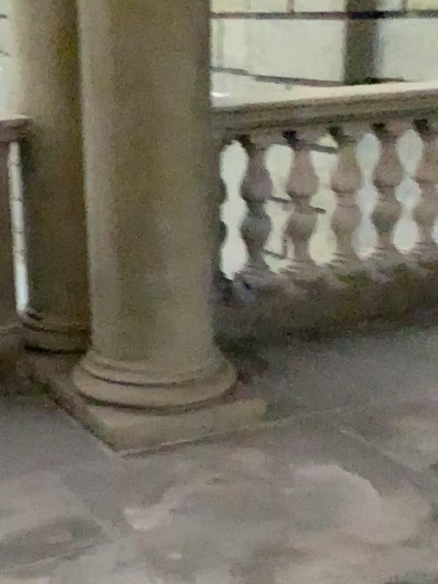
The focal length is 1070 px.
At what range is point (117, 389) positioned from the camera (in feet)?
11.4

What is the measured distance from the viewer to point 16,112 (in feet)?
12.9

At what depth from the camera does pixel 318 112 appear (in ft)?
14.9

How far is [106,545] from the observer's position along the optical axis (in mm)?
2797

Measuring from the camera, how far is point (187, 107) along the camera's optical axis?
11.0 feet

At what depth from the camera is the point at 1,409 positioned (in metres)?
3.71

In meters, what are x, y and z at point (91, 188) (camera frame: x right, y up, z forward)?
(-0.40, 0.33, 3.37)

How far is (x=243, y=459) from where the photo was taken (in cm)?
332

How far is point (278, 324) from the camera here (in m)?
4.57

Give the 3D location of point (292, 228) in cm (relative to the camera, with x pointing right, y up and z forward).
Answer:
(32, 27, 468)

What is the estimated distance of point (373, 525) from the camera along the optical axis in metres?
2.92
